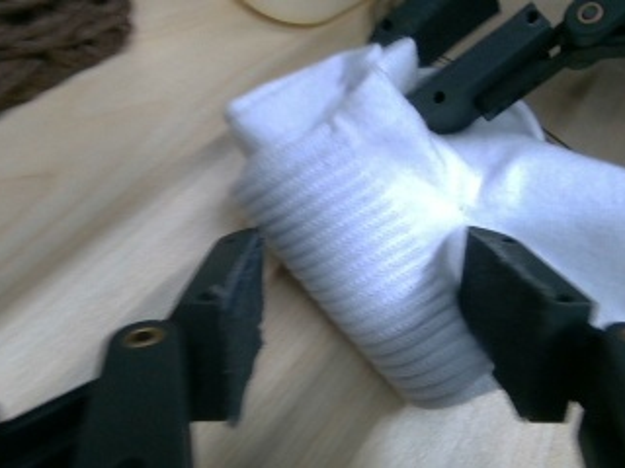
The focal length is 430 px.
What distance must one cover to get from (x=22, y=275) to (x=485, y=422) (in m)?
0.12

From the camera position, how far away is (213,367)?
0.222 feet

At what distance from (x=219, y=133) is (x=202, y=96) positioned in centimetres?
1.7

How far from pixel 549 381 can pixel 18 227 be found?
124 millimetres

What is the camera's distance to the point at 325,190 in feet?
0.32

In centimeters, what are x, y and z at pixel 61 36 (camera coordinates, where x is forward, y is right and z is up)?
(12.1, -7.0, 5.6)

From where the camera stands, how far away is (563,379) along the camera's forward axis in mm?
66

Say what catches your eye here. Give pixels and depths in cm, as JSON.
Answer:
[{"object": "white sock", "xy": [381, 254], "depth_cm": 9.9}]

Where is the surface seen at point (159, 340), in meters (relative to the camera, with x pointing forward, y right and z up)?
(0.064, -0.023, -0.016)

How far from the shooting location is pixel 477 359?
89 millimetres

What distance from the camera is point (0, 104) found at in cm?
12.0

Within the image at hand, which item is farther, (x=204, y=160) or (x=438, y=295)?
(x=204, y=160)

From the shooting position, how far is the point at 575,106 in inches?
7.43

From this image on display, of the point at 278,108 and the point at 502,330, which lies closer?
the point at 502,330

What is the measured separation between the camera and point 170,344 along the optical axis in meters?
0.06

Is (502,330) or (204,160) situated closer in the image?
(502,330)

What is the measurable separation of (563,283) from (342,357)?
0.06 metres

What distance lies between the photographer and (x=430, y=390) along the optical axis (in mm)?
102
